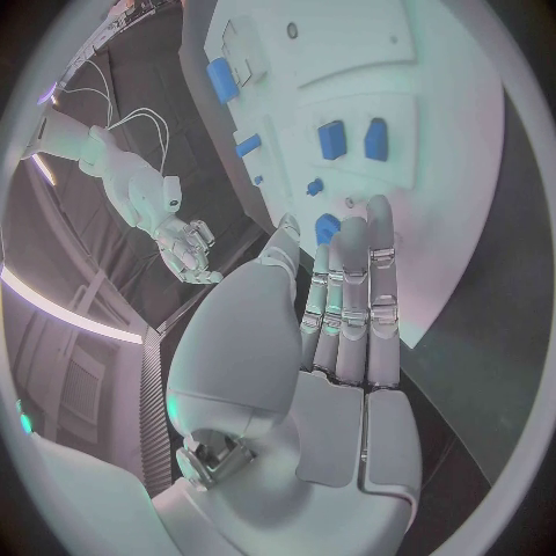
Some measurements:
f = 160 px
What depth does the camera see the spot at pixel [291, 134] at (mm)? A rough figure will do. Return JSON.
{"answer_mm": 154}
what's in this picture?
a fisheye view of a white robot hand reaching toward a pale board with several blue pieces on it, with another robot arm off to the left.
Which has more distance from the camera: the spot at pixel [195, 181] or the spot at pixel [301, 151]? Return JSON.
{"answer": "spot at pixel [195, 181]"}
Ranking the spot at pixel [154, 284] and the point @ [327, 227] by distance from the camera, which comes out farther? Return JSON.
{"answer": "spot at pixel [154, 284]"}
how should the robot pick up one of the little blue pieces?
pinch it gently between fingertips
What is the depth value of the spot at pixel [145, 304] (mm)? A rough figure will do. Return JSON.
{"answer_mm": 998}
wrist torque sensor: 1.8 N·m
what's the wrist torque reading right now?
the wrist torque sensor reads 1.8 N·m.
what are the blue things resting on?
they're on a smooth, pale white board or tabletop.
